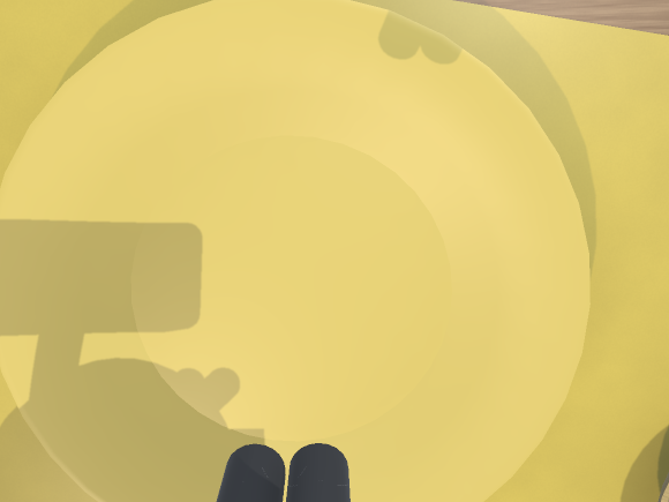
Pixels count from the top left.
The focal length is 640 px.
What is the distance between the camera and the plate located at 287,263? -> 26.8 cm.
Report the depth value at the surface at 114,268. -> 26.5 cm.
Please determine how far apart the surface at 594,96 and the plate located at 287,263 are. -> 14.2 cm.
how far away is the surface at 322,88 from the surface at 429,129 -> 4.4 cm.
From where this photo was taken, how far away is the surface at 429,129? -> 24.8 cm.
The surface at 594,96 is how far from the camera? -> 25.7 cm.
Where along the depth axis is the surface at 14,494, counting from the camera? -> 29.7 cm.
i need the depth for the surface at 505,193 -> 25.1 cm.
